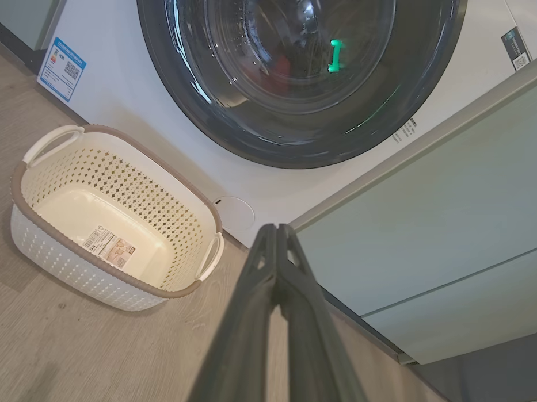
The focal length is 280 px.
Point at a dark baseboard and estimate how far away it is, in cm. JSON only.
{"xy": [31, 56], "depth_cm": 54.7}
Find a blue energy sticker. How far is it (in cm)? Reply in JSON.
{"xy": [62, 71], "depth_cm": 54.5}
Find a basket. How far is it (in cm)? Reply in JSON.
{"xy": [115, 225], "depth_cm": 55.4}
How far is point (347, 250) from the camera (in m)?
0.74
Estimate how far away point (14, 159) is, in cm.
48.6
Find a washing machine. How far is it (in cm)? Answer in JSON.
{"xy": [274, 92], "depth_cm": 52.2}
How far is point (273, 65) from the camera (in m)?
0.50
